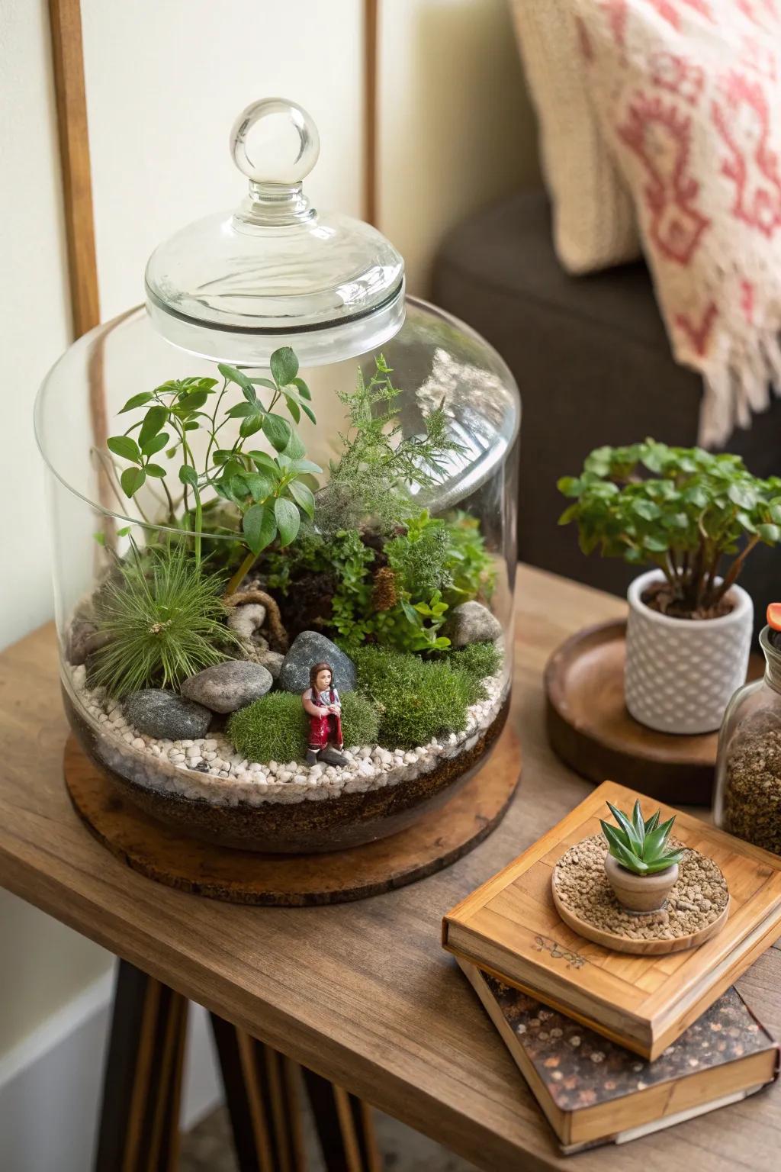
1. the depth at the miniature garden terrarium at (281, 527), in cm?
92 cm.
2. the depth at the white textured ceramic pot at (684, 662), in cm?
109 cm.
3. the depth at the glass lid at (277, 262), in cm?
99 cm.
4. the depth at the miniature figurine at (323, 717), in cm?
95 cm.
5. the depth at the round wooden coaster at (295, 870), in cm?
101 cm.
